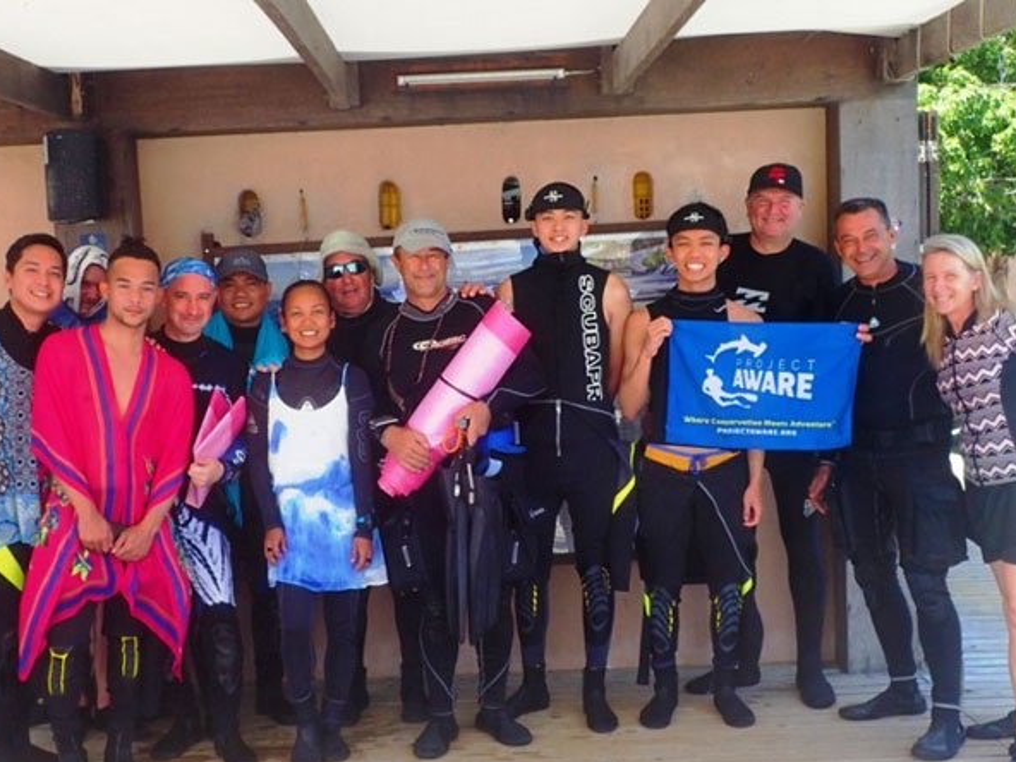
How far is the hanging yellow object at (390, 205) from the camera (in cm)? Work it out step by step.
Edge pixels: (389, 179), (390, 230)
True span: about 21.4 cm
Span in the image = sqrt((390 - 389)^2 + (230 - 179)^2) = 51 px
Focal length: about 1220 px
Distance = focal length * true span / span in the image = 1220 * 21.4 / 51 = 511.9 cm
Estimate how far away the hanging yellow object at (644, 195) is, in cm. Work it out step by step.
Edge pixels: (642, 170), (643, 220)
True span: about 21.1 cm
Span in the image = sqrt((643 - 642)^2 + (220 - 170)^2) = 50 px
Distance = focal length * true span / span in the image = 1220 * 21.1 / 50 = 514.8 cm
